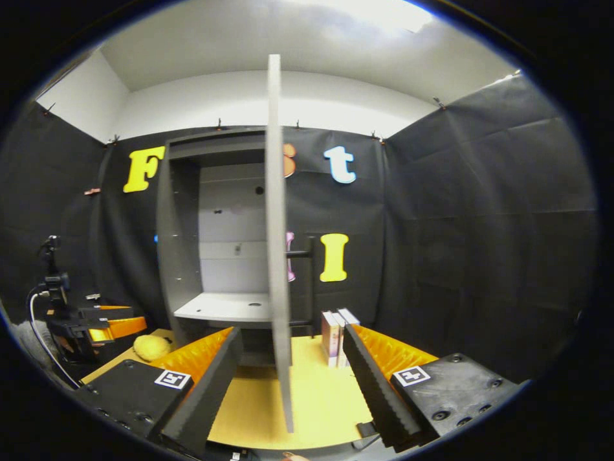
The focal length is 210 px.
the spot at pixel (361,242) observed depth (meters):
1.154
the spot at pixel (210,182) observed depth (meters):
0.813
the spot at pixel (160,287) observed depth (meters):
0.841
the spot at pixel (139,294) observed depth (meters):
0.804
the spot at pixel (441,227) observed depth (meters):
0.814
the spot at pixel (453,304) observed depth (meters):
0.671
